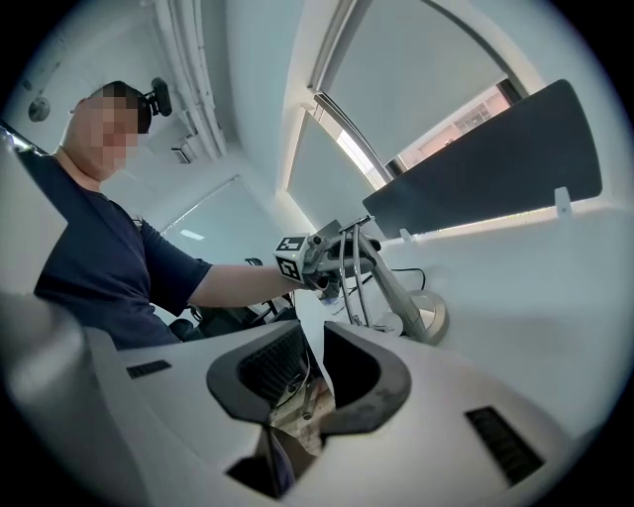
Q: is the camera less than 0.55 meters away from the spot at pixel (x=216, y=126)
(Y/N)
A: N.
Q: is the camera less than 0.5 meters away from the spot at pixel (x=379, y=156)
(Y/N)
A: N.
Q: is the camera less than 0.1 meters away from the spot at pixel (x=209, y=293)
(Y/N)
A: N.
Q: is the camera less than 0.95 meters away from the spot at pixel (x=240, y=195)
(Y/N)
A: N.
Q: is the camera less than 0.7 meters away from the spot at pixel (x=219, y=130)
(Y/N)
A: N.
Q: is the camera less than 2.5 meters away from the spot at pixel (x=317, y=168)
(Y/N)
A: Y.
